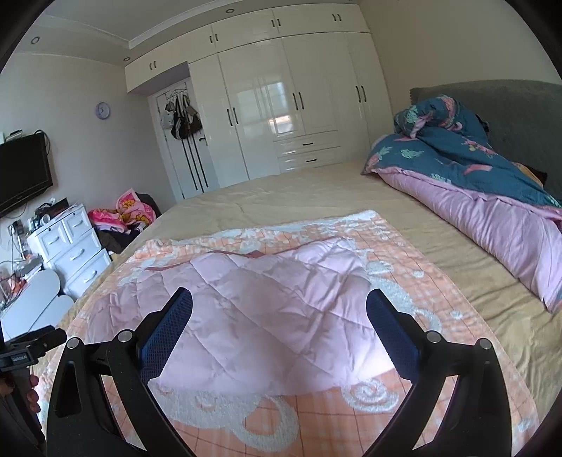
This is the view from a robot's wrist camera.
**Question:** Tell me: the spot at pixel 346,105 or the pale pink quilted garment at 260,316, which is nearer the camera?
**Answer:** The pale pink quilted garment at 260,316.

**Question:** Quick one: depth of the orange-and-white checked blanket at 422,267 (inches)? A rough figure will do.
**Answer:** 15in.

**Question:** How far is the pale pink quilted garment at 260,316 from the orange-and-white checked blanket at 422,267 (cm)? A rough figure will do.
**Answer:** 35cm.

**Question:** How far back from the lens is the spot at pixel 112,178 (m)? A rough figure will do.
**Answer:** 1.84m.

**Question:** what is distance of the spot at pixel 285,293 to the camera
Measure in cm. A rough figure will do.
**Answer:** 31cm.

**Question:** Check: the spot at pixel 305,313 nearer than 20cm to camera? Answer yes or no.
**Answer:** No.

